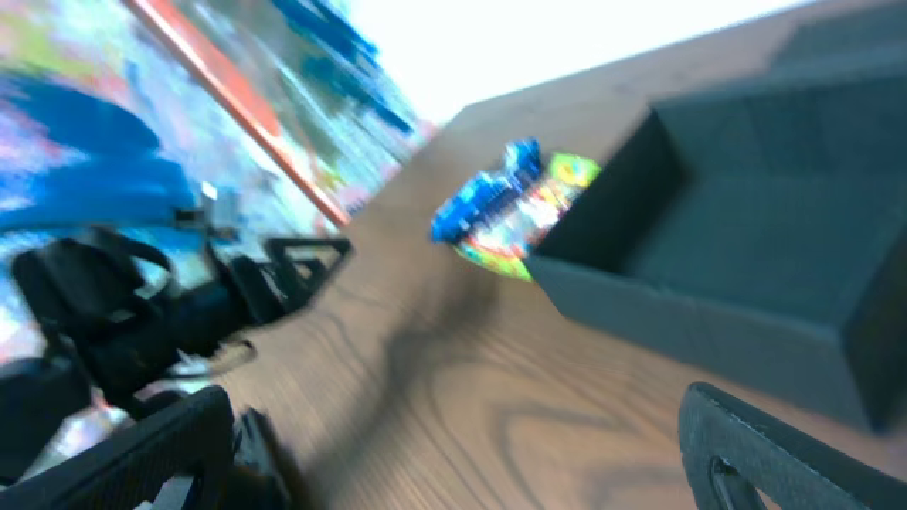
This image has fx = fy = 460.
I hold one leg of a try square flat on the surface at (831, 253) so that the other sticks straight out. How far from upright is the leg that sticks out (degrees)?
around 1°
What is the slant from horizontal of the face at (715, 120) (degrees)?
around 89°
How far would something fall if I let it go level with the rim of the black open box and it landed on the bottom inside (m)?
around 0.075 m
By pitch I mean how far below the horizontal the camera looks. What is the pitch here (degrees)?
around 27°
